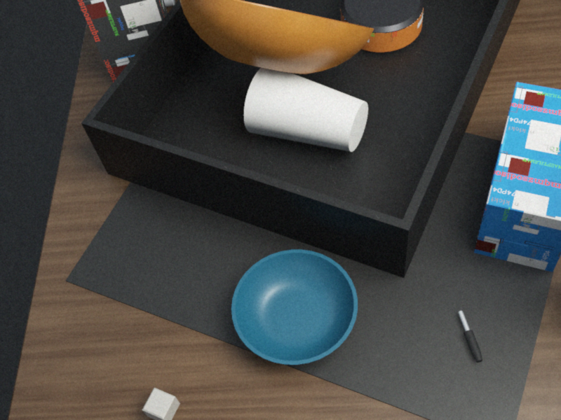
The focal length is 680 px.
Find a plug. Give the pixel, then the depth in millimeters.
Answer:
(470, 339), 521 millimeters

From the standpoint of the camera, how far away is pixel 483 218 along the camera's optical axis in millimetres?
525

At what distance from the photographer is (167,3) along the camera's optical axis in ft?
2.55

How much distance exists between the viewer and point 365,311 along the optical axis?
550mm

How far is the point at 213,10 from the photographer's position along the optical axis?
1.799 feet

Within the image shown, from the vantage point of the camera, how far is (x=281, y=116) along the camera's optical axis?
0.61m

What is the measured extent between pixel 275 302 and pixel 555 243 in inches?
8.77

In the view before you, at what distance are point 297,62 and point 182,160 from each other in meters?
0.13

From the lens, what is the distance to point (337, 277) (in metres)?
0.55

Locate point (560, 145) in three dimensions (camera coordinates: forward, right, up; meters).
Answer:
(0.531, 0.219, 0.051)

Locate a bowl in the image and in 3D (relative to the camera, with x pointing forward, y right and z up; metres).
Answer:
(294,306), at (0.555, 0.012, -0.079)

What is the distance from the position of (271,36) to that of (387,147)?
0.538ft

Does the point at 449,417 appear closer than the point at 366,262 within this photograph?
Yes

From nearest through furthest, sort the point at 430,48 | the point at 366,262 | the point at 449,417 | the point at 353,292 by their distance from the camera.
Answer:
1. the point at 449,417
2. the point at 353,292
3. the point at 366,262
4. the point at 430,48

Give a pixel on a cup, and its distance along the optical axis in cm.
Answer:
[303,111], 60.0 cm

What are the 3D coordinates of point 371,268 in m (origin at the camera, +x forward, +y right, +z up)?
(0.572, 0.076, -0.049)

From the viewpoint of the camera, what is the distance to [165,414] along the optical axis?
1.654 ft

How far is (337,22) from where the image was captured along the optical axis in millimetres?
548

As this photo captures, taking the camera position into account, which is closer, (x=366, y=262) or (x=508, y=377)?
(x=508, y=377)

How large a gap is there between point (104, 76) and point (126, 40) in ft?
0.23
